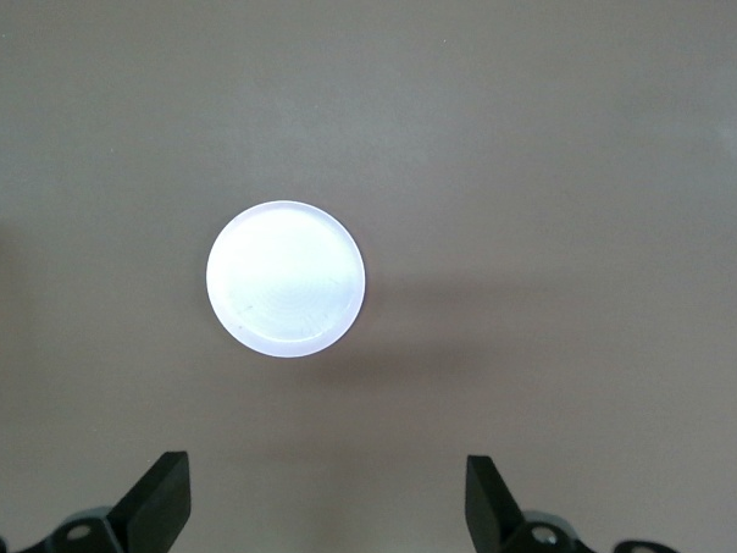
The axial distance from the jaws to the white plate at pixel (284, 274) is 40 cm.
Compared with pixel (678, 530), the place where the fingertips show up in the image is higher.
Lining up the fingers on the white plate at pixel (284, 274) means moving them 8 cm to the left and 4 cm up.
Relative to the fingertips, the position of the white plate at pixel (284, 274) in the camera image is higher.
